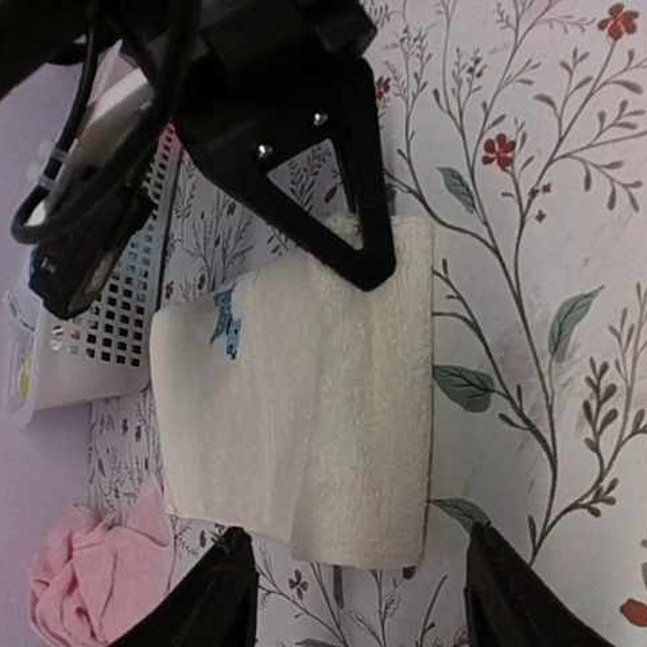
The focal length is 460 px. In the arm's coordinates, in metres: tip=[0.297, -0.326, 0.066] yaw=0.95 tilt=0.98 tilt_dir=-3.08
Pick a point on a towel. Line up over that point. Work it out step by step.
Towel: pixel (293, 376)
Where the gripper would land: (494, 510)
Offset right in the picture ≈ -0.092 m
Offset up in the picture ≈ 0.052 m
Picture right, in the arm's axes = (cos(yaw), sin(yaw)) = (cos(0.95), sin(0.95)) = (0.582, 0.813)
Picture up, in the arm's axes = (-sin(yaw), cos(yaw)) = (-0.813, 0.582)
Move = offset right × picture right + offset up × picture up = -0.092 × (0.582, 0.813) + 0.052 × (-0.813, 0.582) = (-0.096, -0.045) m
Goal = tip + move = (0.297, -0.326) + (-0.096, -0.045) = (0.201, -0.371) m
Length of the move = √((-0.096)² + (-0.045)²) = 0.106 m
Lined up before the move (within 0.02 m)? 0.106 ≥ 0.02, so no
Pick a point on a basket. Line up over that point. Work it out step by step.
Basket: pixel (86, 357)
Where the gripper would land: (494, 510)
Offset right in the picture ≈ -0.264 m
Offset up in the picture ≈ 0.072 m
Picture right, in the arm's axes = (cos(yaw), sin(yaw)) = (cos(0.95), sin(0.95)) = (0.582, 0.813)
Picture up, in the arm's axes = (-sin(yaw), cos(yaw)) = (-0.813, 0.582)
Move = offset right × picture right + offset up × picture up = -0.264 × (0.582, 0.813) + 0.072 × (-0.813, 0.582) = (-0.212, -0.173) m
Goal = tip + move = (0.297, -0.326) + (-0.212, -0.173) = (0.085, -0.499) m
Length of the move = √((-0.212)² + (-0.173)²) = 0.274 m
Lined up before the move (within 0.02 m)? 0.274 ≥ 0.02, so no
